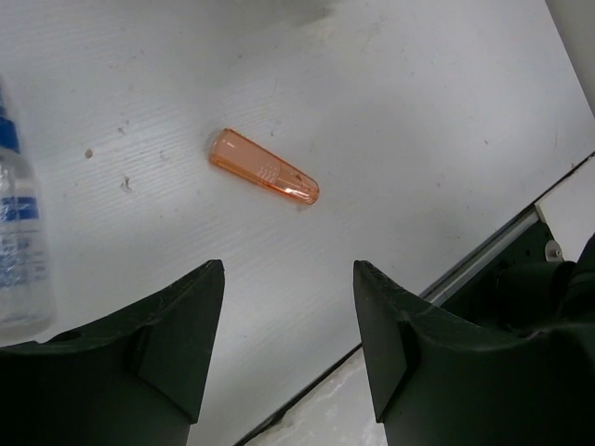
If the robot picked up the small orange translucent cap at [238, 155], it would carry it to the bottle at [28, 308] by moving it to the left in the frame.
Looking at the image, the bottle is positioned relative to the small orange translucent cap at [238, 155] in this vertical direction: down.
